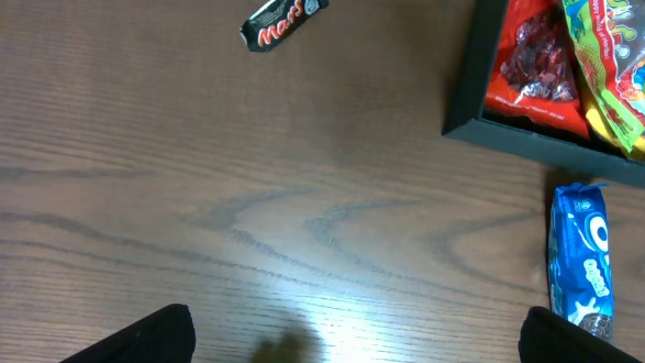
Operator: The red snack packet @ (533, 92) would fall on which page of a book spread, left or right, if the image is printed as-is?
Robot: right
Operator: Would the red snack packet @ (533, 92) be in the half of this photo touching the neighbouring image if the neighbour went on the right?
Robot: yes
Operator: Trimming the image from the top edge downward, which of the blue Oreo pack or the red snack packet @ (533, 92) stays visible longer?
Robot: the blue Oreo pack
